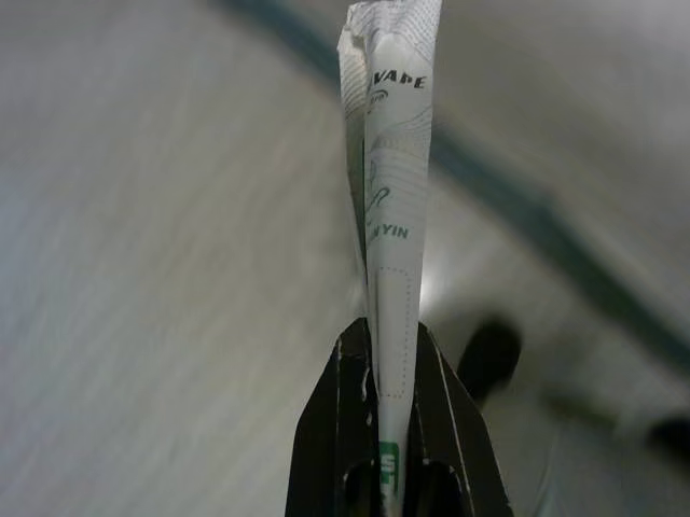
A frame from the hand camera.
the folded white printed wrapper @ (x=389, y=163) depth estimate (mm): 87
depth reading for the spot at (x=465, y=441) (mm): 67
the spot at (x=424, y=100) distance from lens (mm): 93
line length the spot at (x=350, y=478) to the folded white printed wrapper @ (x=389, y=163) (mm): 57
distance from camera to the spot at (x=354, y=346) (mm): 80
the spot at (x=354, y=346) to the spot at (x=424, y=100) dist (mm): 54
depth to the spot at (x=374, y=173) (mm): 87
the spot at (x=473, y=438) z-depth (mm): 68
